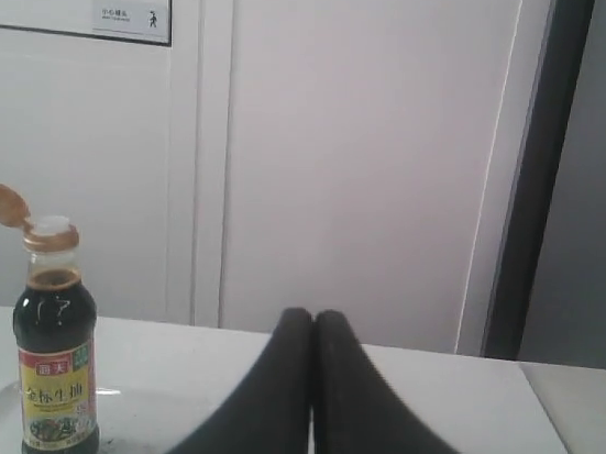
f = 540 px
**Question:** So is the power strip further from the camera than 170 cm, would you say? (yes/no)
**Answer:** I don't see a power strip.

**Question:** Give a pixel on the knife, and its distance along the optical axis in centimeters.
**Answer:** There isn't a knife in this view.

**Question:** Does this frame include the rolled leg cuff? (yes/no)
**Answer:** no

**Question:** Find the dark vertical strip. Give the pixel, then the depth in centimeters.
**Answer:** (541, 153), 105.3 cm

